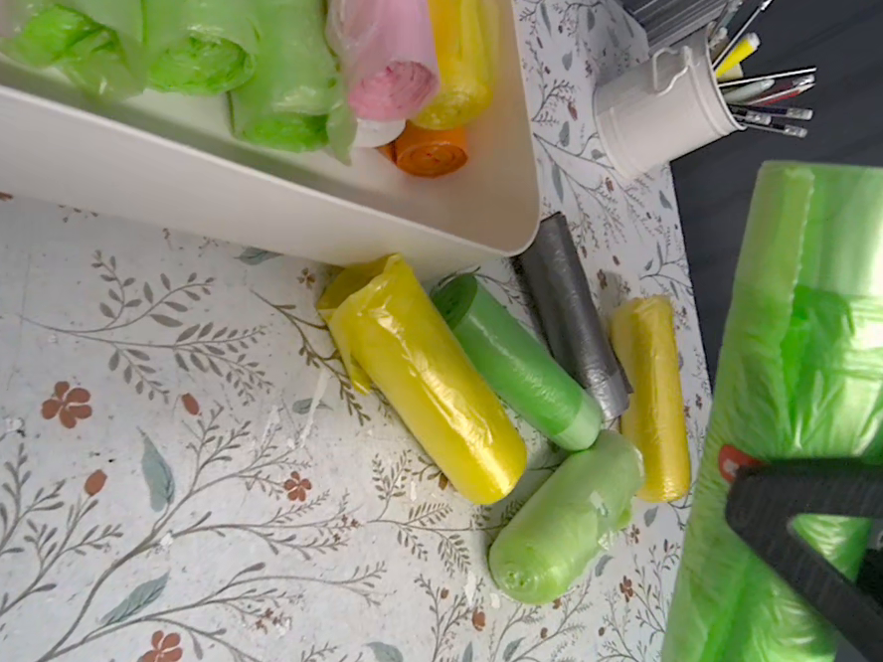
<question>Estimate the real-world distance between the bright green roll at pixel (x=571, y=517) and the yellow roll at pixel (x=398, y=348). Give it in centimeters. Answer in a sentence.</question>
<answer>Between the bright green roll at pixel (x=571, y=517) and the yellow roll at pixel (x=398, y=348), the distance is 15.2 cm.</answer>
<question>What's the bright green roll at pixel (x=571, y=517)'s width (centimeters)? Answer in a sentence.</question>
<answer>In reality, the bright green roll at pixel (x=571, y=517) is 5.4 cm wide.</answer>
